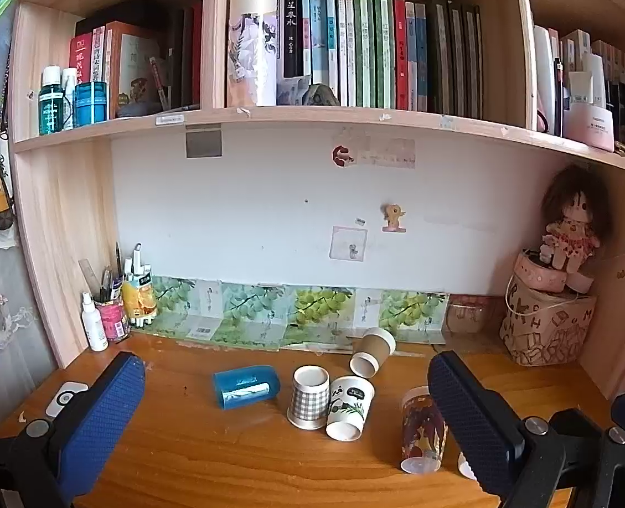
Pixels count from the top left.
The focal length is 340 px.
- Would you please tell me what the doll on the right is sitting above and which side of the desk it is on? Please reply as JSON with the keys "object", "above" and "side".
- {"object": "doll", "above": "patterned box", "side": "right"}
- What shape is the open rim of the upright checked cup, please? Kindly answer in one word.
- Round
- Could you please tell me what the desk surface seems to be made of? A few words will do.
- Brown wood or wood veneer
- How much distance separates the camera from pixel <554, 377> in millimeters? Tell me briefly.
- Looking through the camera, pixel <554, 377> is about 570 millimeters away.
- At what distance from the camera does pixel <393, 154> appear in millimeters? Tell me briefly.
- Pixel <393, 154> appears at a camera distance of 646 millimeters.
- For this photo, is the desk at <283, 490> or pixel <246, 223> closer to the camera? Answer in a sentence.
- From the camera's viewpoint, the closer of the desk at <283, 490> and pixel <246, 223> is the desk at <283, 490>.
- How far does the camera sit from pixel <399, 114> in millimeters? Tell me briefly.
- From the lens, pixel <399, 114> is about 345 millimeters away.
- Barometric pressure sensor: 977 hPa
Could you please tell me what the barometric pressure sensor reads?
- The barometric pressure sensor reads 977 hPa.
